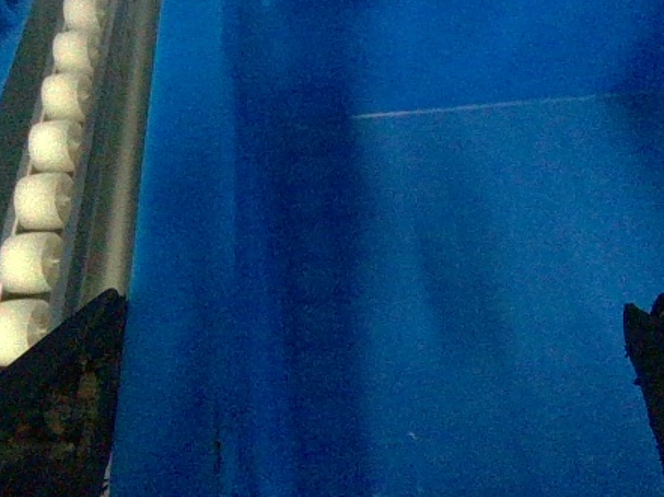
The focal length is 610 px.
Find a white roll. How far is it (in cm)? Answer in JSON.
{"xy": [42, 195], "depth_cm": 30.5}
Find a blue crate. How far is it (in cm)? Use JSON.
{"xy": [481, 97], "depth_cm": 31.6}
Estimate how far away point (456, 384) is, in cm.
25.0
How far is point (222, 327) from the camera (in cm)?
9.4
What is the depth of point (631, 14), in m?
0.276
